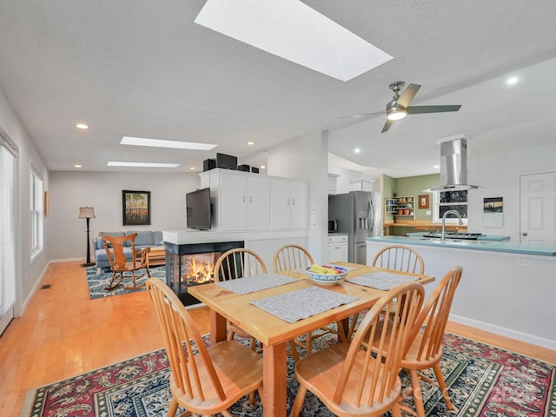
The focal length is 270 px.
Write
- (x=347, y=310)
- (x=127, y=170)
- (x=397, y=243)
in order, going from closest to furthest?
(x=347, y=310), (x=397, y=243), (x=127, y=170)

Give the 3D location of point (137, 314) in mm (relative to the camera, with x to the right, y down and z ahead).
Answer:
(-1674, 1270, 3240)

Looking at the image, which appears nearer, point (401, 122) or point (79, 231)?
point (401, 122)

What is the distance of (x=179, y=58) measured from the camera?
6.93 ft

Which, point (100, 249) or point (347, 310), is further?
point (100, 249)

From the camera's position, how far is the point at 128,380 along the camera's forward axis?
1.93 m

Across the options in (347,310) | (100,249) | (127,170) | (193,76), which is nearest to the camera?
(347,310)

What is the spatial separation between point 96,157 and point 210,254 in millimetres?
3678

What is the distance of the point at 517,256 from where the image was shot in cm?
253

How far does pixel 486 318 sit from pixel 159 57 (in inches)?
150

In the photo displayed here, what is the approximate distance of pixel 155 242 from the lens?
7.04 meters

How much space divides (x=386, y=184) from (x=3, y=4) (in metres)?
8.26

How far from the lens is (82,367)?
2.11 metres

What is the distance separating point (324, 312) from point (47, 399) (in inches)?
74.8

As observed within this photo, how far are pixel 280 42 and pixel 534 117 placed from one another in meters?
3.66

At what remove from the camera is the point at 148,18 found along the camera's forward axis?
167cm

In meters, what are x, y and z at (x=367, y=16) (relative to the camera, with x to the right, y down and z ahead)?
(0.56, -1.19, 1.68)

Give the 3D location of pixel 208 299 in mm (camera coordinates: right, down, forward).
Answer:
(-394, 512, 1530)

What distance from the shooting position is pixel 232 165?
3801mm

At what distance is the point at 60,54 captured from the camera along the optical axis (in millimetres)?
1995

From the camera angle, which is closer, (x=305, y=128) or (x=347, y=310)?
(x=347, y=310)

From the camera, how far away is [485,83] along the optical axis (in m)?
2.69

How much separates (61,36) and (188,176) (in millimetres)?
6274
